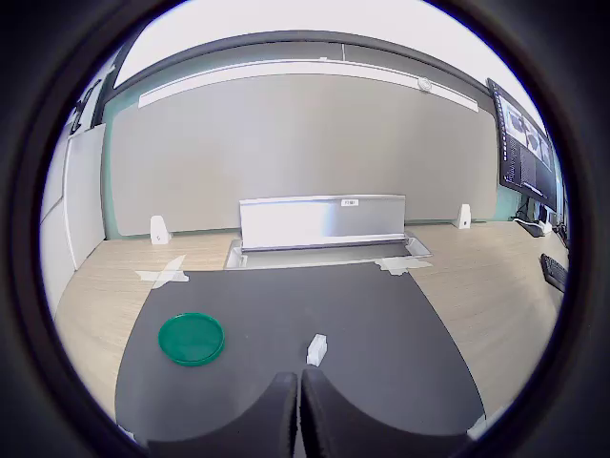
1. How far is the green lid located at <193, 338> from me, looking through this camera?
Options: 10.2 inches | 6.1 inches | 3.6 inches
10.2 inches
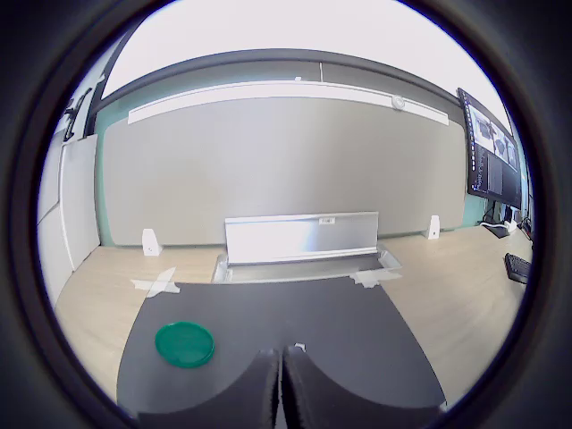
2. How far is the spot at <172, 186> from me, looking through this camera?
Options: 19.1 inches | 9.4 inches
19.1 inches
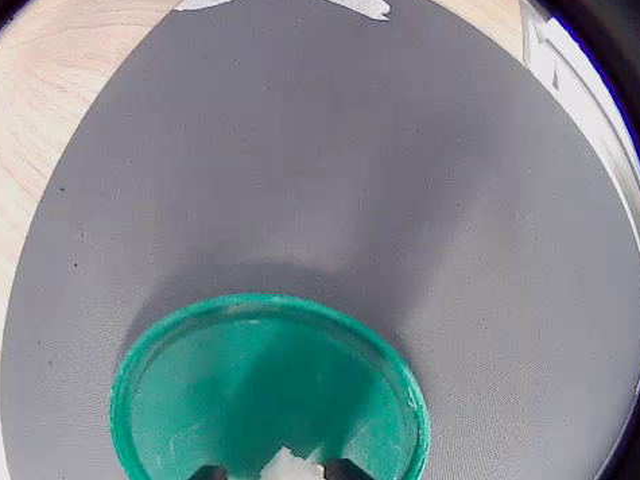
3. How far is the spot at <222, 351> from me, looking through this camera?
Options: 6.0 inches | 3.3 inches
3.3 inches
